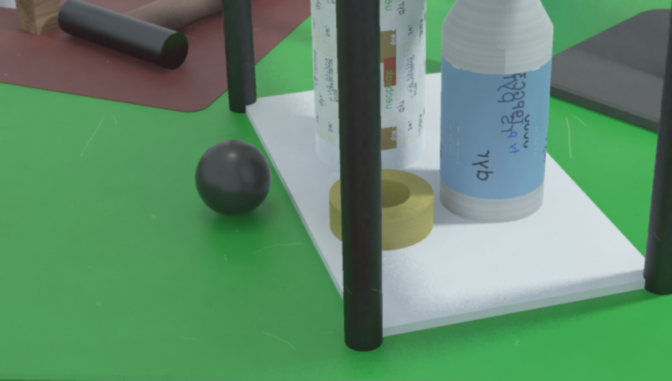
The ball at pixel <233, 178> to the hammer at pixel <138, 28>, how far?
Straight line: 24.9 cm.
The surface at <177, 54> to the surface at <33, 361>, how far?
Straight line: 34.4 cm.
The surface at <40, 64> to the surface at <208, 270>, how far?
Straight line: 31.1 cm.
